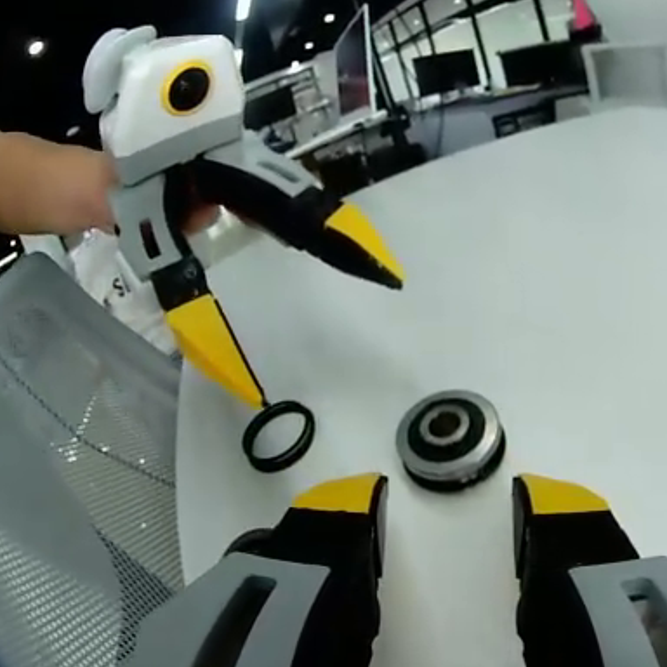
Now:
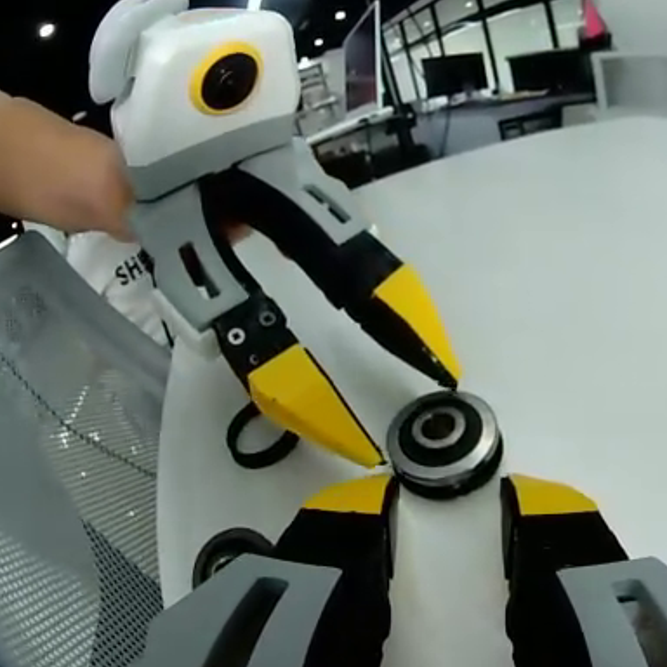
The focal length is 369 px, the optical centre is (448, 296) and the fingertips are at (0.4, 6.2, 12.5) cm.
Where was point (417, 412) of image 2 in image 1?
[424, 411]
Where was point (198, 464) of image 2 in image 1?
[214, 470]
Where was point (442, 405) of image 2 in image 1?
[447, 404]
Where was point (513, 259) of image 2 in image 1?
[510, 258]
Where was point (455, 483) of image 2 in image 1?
[461, 478]
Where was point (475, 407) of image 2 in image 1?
[478, 405]
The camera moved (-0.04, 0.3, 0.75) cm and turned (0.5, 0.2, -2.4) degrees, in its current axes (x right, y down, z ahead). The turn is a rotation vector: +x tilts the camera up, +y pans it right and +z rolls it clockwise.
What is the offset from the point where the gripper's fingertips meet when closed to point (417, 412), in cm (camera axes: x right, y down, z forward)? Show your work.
In image 1: (424, 411)
Lens distortion: small
Corrected for the turn = (424, 411) rotated by (-0.5, -0.2, 2.4) degrees = (418, 413)
Disparity in x = 418 − 417 = 1 px, too small to triangulate
Depth by eye ≈ 13.7 cm
Right of the camera ≈ -1.2 cm
Down from the camera ≈ 4.5 cm
From the fingertips = (right, down, depth) − fingertips = (-1.2, 4.5, 13.7) − (0.4, 6.2, 12.5) = (-1.6, -1.7, 1.2) cm
Between the fingers? maybe
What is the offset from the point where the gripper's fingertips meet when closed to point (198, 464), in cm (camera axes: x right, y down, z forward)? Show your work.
In image 1: (214, 470)
Lens distortion: too large to triangulate
Depth by eye ≈ 14.9 cm
Right of the camera ≈ -13.3 cm
Down from the camera ≈ 9.0 cm
From the fingertips = (right, down, depth) − fingertips = (-13.3, 9.0, 14.9) − (0.4, 6.2, 12.5) = (-13.7, 2.8, 2.4) cm
Between the fingers? no
